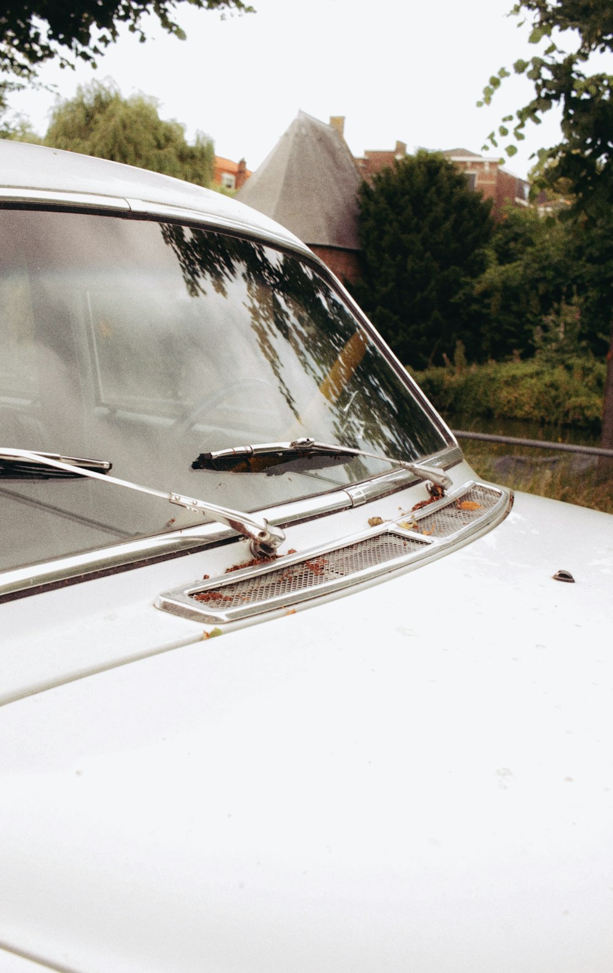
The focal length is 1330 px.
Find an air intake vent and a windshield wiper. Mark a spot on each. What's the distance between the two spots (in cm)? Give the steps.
Air intake vent: pixel (342, 559), depth ≈ 221.1 cm
Windshield wiper: pixel (304, 458), depth ≈ 234.9 cm
Gap across the image ≈ 18.1 cm
Depth gap = 234.9 − 221.1 = 13.8 cm
Distance = √(gap across the image² + depth gap²) = √(18.1² + 13.8²) = 22.8 cm
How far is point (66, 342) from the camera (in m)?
2.166
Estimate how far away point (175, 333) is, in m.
2.329
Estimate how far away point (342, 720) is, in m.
1.781
